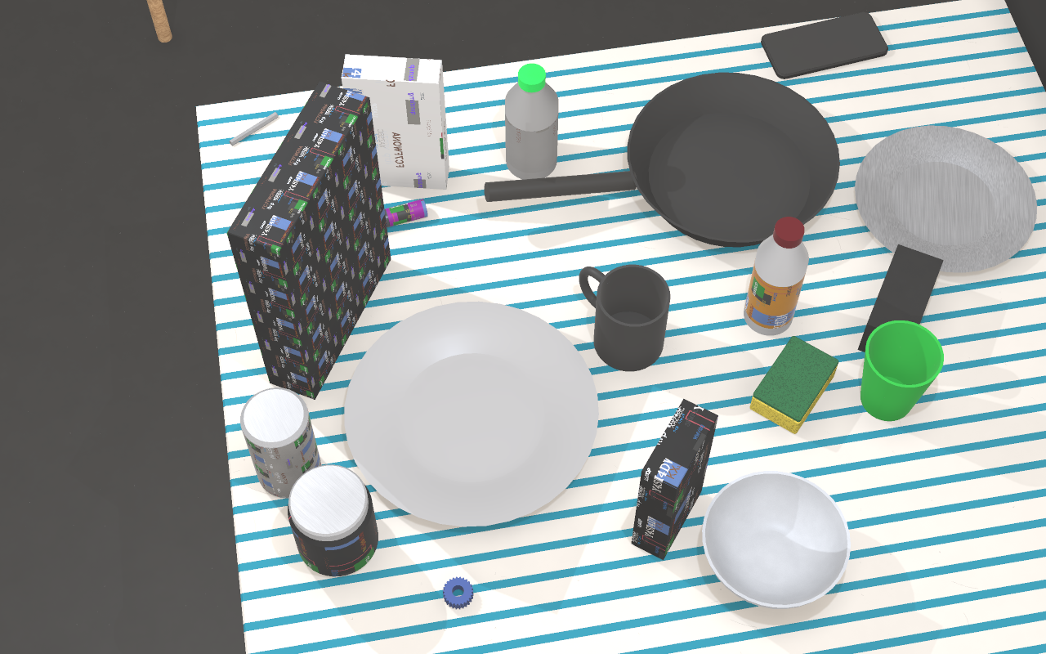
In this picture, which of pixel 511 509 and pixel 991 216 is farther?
pixel 991 216

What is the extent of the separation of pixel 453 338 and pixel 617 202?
261 millimetres

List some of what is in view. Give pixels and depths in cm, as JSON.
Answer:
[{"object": "gear", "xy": [460, 599], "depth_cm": 154.6}, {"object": "plate", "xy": [471, 414], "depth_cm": 166.0}]

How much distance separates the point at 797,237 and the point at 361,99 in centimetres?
45.3

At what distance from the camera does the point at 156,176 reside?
2973 mm

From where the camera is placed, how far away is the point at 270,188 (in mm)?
1466

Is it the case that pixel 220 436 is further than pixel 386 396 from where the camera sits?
Yes

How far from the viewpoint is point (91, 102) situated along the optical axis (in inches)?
120.70

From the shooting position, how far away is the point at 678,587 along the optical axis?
156.5 centimetres

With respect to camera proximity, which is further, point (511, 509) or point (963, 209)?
point (963, 209)

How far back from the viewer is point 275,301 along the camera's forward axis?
1517 millimetres

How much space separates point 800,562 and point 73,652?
1.378 meters

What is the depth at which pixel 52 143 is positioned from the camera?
118.68 inches

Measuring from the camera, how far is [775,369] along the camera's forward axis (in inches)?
65.11

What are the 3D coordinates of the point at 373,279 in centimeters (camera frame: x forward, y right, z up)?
(172.7, -16.4, 5.1)

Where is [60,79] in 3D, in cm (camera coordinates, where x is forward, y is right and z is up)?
(309.5, -90.7, 48.4)

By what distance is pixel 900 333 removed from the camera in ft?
5.332

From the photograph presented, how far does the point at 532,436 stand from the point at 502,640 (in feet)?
0.730
